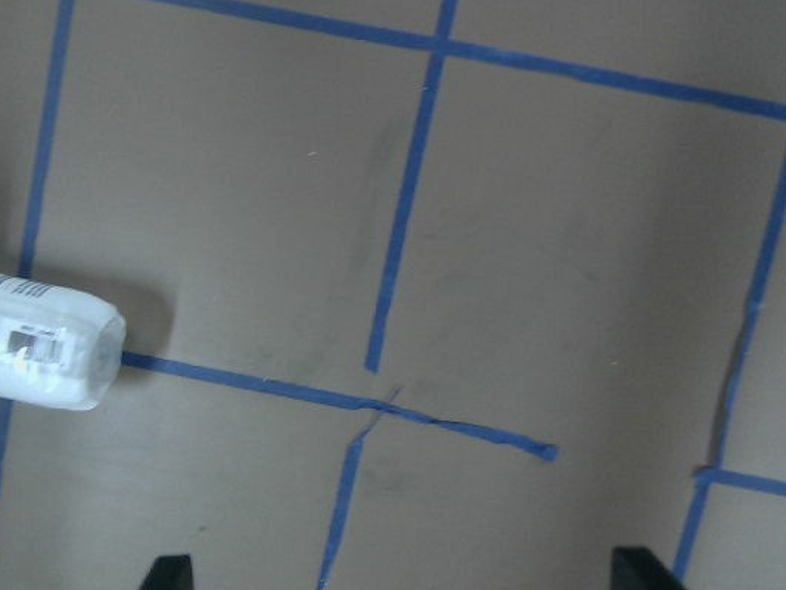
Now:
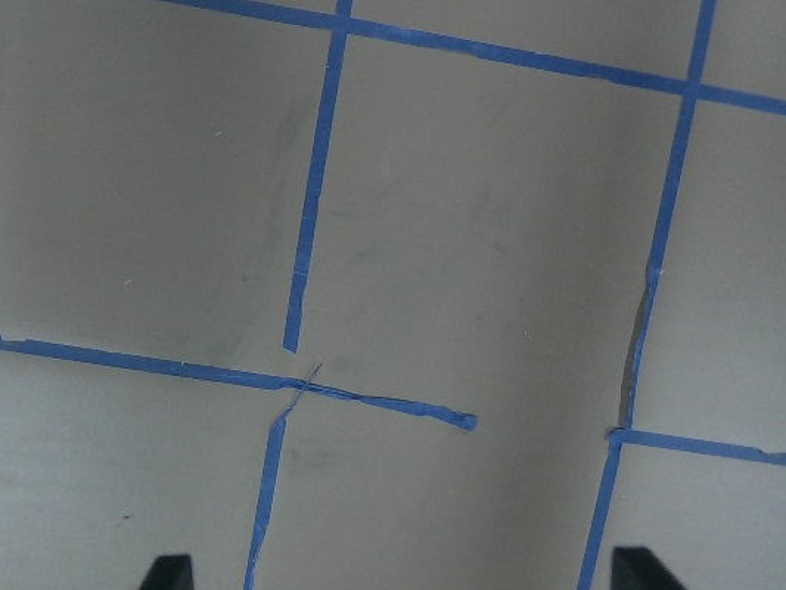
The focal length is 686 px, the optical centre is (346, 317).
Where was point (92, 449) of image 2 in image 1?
[173, 459]
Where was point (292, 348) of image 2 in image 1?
[373, 369]
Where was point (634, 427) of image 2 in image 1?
[723, 466]
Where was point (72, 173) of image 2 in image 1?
[168, 189]
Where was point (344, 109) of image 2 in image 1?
[437, 132]
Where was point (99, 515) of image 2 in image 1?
[177, 525]
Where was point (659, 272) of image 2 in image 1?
[759, 306]
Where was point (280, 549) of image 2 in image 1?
[353, 570]
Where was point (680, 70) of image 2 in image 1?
out of view
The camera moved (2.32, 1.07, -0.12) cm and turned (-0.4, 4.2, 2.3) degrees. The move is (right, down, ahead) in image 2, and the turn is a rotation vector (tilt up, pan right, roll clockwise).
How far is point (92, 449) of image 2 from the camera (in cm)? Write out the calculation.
Same point in image 1: (173, 459)
Lens distortion: small
Corrected for the turn = (173, 459) rotated by (0.4, -4.2, -2.3) degrees = (125, 465)
Disparity in x = 125 - 92 = 33 px
Pixels from centre = 125 - 346 = -221 px
Depth = (focal length · move right - pixels from centre · move ahead) / disparity = (686 · 2.32 - (-221) · (-0.12)) / 33 = (1591.52 - 26.52) / 33 = 1565 / 33 = 47.4 cm
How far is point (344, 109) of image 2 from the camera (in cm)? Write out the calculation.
Same point in image 1: (437, 132)
Lens distortion: small
Corrected for the turn = (437, 132) rotated by (0.4, -4.2, -2.3) degrees = (379, 126)
Disparity in x = 379 - 344 = 35 px
Pixels from centre = 379 - 346 = 33 px
Depth = (focal length · move right - pixels from centre · move ahead) / disparity = (686 · 2.32 - 33 · (-0.12)) / 35 = (1591.52 - (-3.96)) / 35 = 1595.48 / 35 = 45.6 cm
